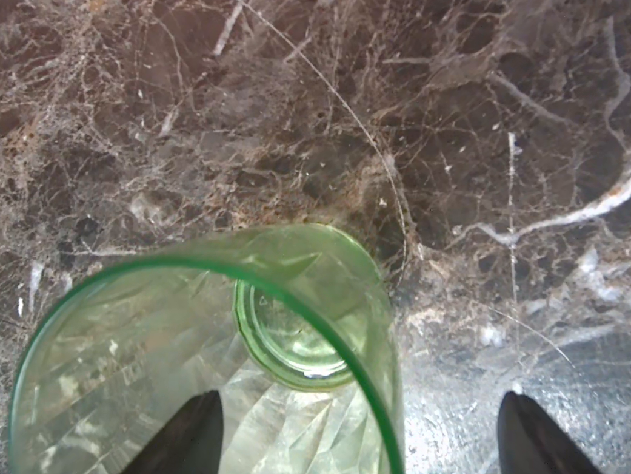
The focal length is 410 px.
L/R of the tall bluish translucent tumbler w.r.t. gripper: left
the tall bluish translucent tumbler forward distance from tips along the tool axis (m): 0.069
